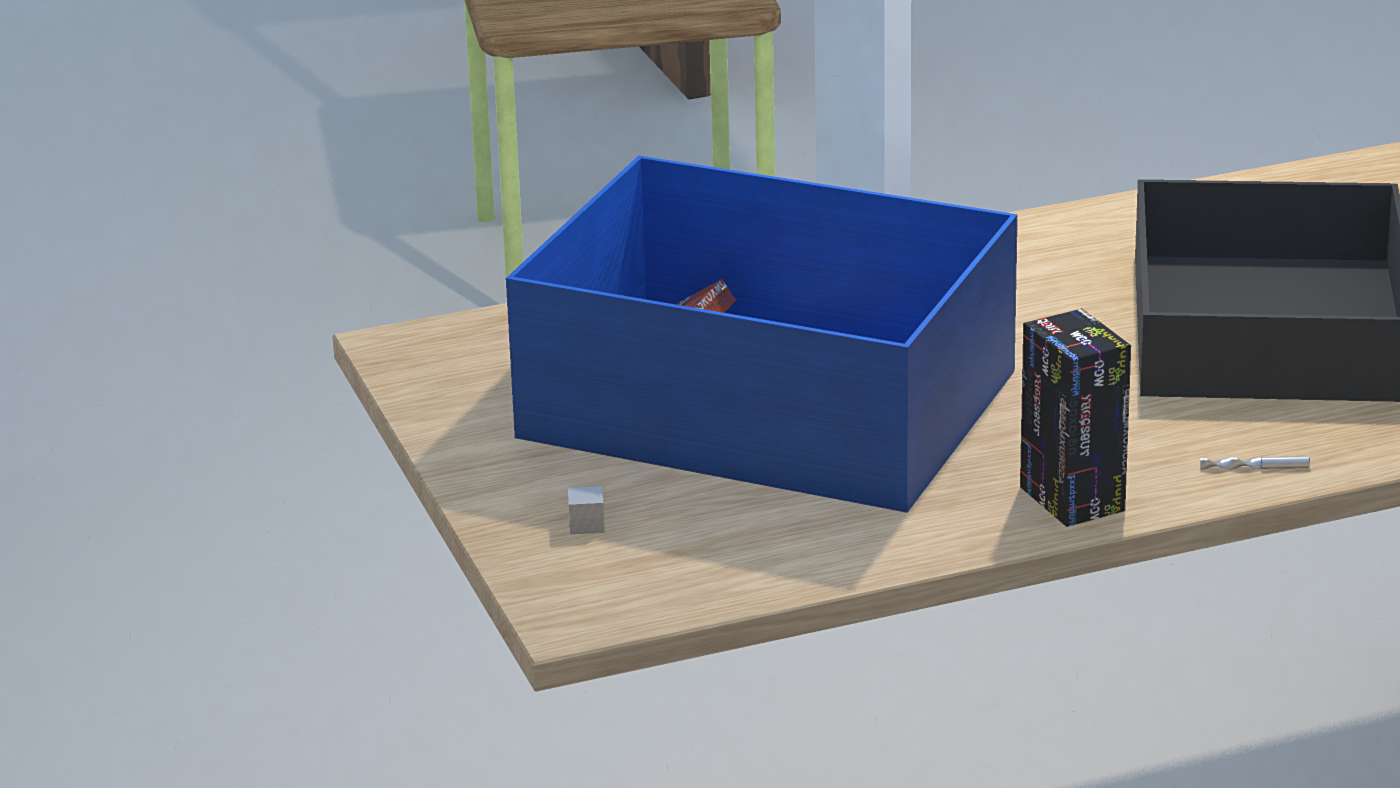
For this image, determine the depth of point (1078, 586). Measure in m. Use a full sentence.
Point (1078, 586) appears at a camera distance of 4.5 m.
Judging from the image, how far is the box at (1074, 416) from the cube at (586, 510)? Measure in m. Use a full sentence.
The Euclidean distance from the box at (1074, 416) to the cube at (586, 510) measures 0.4 m.
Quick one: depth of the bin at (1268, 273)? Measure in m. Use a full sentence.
From where the picture was taken, the bin at (1268, 273) is about 3.6 m away.
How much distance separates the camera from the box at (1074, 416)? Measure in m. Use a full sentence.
The estimated depth of the box at (1074, 416) from the camera is 3.1 m.
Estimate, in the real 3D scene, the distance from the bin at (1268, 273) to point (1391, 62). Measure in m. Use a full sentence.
The Euclidean distance from the bin at (1268, 273) to point (1391, 62) measures 2.5 m.
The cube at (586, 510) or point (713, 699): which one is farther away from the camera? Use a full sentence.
Of the cube at (586, 510) and point (713, 699), the more remote from the camera is point (713, 699).
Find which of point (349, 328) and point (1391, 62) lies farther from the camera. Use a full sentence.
As for point (349, 328) and point (1391, 62), the farther away is point (1391, 62).
